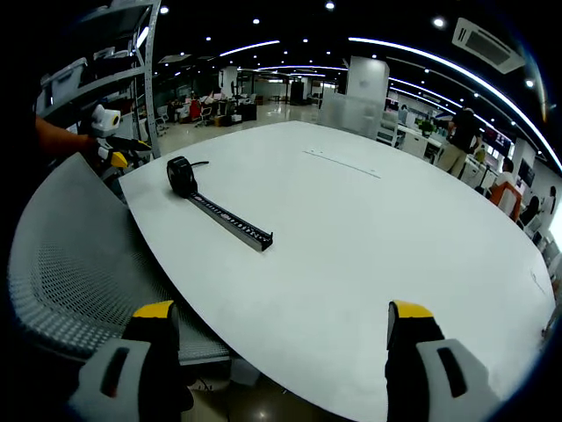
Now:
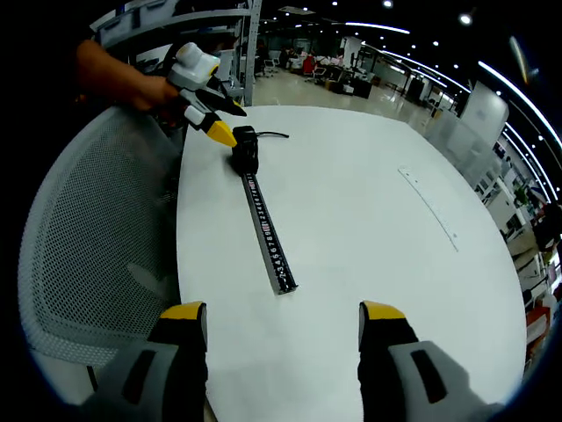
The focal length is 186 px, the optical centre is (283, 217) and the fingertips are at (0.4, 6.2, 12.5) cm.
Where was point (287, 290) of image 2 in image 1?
[267, 243]
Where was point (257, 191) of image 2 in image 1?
[205, 200]
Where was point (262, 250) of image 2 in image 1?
[230, 230]
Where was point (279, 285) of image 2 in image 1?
[259, 242]
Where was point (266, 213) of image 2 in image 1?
[220, 208]
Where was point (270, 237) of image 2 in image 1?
[232, 220]
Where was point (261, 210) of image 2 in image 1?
[215, 209]
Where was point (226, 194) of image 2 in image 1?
[180, 212]
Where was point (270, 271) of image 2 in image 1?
[245, 238]
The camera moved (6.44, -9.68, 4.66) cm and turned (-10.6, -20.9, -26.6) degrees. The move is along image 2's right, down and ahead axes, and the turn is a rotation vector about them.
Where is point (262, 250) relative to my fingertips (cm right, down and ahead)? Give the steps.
Same point in image 1: (230, 230)
Lens distortion: small
Without the rotation = (230, 230) rotated by (10.6, 20.9, 26.6) degrees = (305, 187)
Shift in y = 187 - 250 = -63 px
Pixels from centre = 187 - 217 = -30 px
Depth = (focal length * move down - pixels from centre * move ahead) / shift = (186 * (-9.68) - (-30) * 4.66) / (-63) = (-1800.48 - (-139.8)) / (-63) = -1660.68 / (-63) = 26.4 cm
Right of the camera = (x - centre x) * depth / focal length = (262 - 283) * 26.4 / 186 = -3.0 cm
Down from the camera = (y - centre y) * depth / focal length = (250 - 217) * 26.4 / 186 = 4.7 cm
Offset = (right, down, depth) - fingertips = (-3.0, 4.7, 26.4) - (0.4, 6.2, 12.5) = (-3.4, -1.5, 13.9) cm
Between the fingers? no
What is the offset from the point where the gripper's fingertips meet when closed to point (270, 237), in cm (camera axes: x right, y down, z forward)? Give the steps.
Same point in image 1: (232, 220)
Lens distortion: small
Without the rotation = (232, 220) rotated by (10.6, 20.9, 26.6) degrees = (311, 179)
Shift in y = 179 - 237 = -58 px
Pixels from centre = 179 - 217 = -38 px
Depth = (focal length * move down - pixels from centre * move ahead) / shift = (186 * (-9.68) - (-38) * 4.66) / (-58) = (-1800.48 - (-177.08)) / (-58) = -1623.4 / (-58) = 28.0 cm
Right of the camera = (x - centre x) * depth / focal length = (270 - 283) * 28.0 / 186 = -2.0 cm
Down from the camera = (y - centre y) * depth / focal length = (237 - 217) * 28.0 / 186 = 3.0 cm
Offset = (right, down, depth) - fingertips = (-2.0, 3.0, 28.0) - (0.4, 6.2, 12.5) = (-2.4, -3.2, 15.5) cm
Between the fingers? no
